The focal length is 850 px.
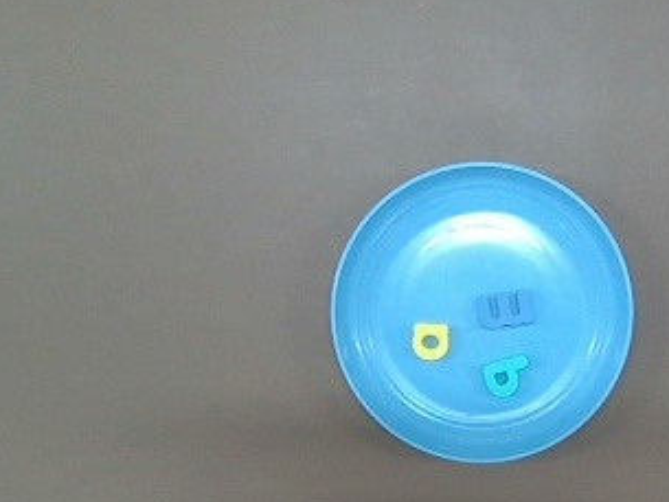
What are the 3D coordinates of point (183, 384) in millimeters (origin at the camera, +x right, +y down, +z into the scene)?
(-104, 94, 606)

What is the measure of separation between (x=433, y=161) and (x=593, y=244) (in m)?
0.120

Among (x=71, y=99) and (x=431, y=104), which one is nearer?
(x=431, y=104)

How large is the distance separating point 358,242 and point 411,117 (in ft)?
0.301

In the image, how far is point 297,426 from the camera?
23.39 inches

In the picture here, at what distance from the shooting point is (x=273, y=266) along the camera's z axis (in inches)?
23.41

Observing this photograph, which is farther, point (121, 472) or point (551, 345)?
point (121, 472)

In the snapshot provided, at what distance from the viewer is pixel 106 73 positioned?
0.610m

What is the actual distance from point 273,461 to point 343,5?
313mm

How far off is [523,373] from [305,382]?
0.492 ft

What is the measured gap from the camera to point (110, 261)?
61.2 cm

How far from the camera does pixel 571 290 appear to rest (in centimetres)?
55.6

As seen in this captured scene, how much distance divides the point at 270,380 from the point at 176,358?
2.65 inches

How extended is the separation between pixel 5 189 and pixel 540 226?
36.5 centimetres

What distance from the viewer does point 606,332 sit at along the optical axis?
54.6cm

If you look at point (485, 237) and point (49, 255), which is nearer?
point (485, 237)

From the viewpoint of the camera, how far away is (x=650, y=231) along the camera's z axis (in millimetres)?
554

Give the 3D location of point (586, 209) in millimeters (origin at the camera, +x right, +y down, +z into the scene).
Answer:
(161, -27, 532)

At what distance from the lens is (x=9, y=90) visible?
0.621 meters

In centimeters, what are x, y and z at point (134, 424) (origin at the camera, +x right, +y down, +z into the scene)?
(-13.9, 12.3, 61.2)

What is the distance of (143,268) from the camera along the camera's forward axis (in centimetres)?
60.9
